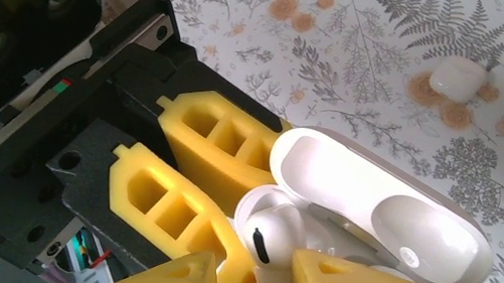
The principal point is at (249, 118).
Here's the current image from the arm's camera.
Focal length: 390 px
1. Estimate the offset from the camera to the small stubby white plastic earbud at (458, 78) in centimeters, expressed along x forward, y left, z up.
[39.1, -20.9, 4.1]
